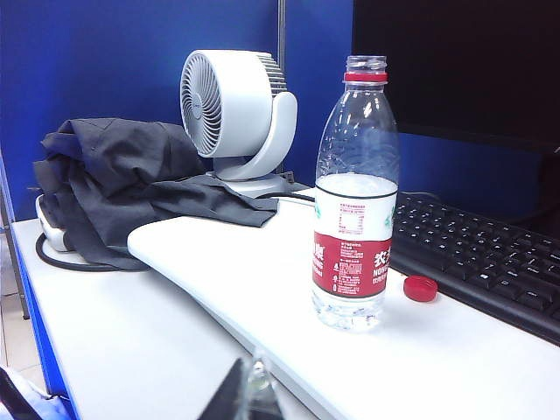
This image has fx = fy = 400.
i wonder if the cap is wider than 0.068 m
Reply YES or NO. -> NO
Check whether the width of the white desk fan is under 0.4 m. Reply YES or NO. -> YES
